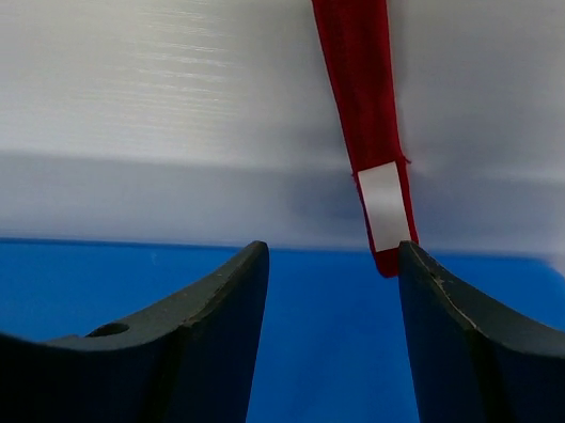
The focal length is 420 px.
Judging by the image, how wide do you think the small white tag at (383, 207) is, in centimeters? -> 1.4 centimeters
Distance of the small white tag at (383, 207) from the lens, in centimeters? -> 15.3 centimeters
